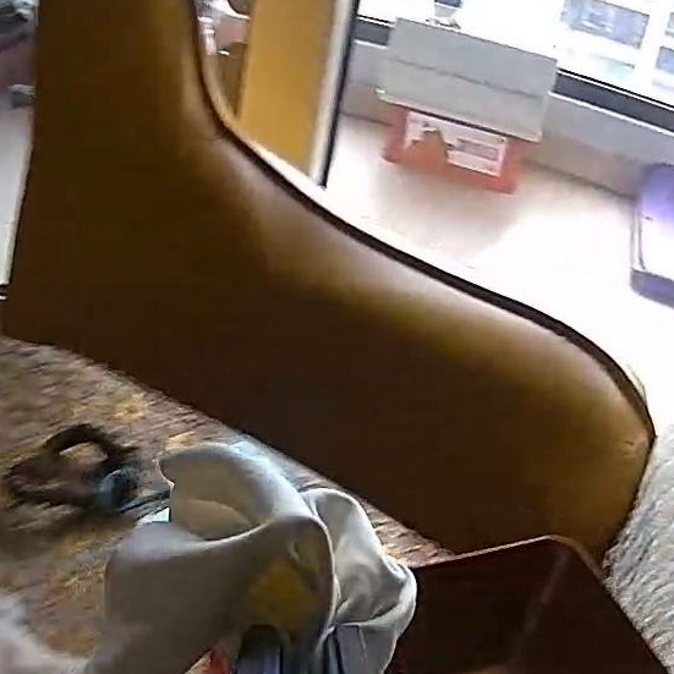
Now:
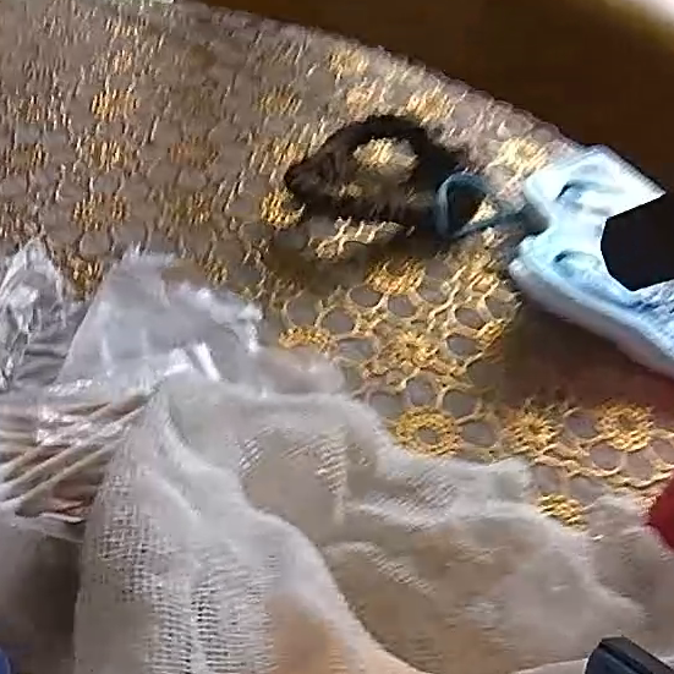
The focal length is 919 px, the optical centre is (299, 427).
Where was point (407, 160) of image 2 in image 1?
[96, 459]
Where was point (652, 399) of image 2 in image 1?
hidden
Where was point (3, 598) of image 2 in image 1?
out of view
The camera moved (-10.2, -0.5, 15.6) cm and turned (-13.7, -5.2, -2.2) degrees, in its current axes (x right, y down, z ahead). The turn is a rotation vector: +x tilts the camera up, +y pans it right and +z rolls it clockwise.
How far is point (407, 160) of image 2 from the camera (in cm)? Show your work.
In image 1: (96, 459)
Lens distortion: too large to triangulate
Depth: about 33.2 cm
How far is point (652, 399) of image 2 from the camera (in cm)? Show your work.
In image 1: hidden, so can't triangulate
Depth: about 27.6 cm
